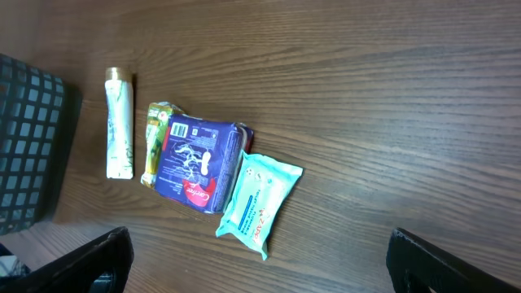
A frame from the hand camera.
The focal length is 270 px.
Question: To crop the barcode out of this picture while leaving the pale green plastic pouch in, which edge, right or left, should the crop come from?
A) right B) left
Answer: B) left

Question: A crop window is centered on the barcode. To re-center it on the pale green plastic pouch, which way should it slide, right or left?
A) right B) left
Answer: A) right

